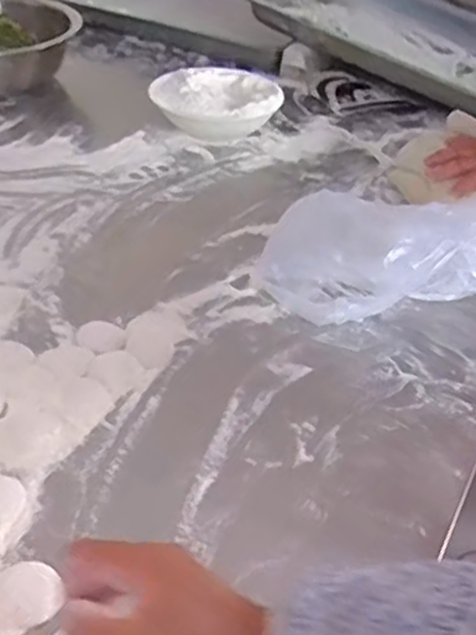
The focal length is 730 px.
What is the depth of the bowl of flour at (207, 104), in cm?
96.0
